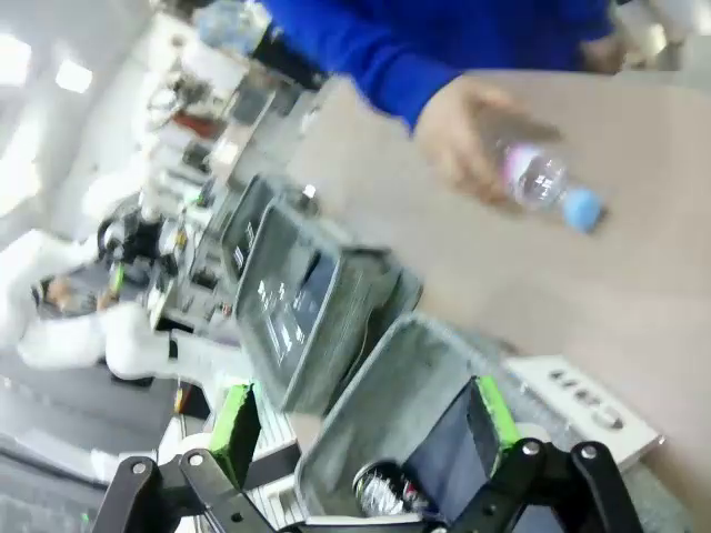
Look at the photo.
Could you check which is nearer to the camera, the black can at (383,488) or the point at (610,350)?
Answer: the point at (610,350)
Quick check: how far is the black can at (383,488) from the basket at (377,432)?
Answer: 6.7 centimetres
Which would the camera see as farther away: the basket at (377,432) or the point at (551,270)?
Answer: the basket at (377,432)
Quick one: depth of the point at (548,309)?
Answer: 31.7 centimetres
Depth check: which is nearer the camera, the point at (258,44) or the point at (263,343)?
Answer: the point at (263,343)
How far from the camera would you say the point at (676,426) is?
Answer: 19.3 centimetres
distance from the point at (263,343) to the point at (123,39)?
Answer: 499.8 centimetres
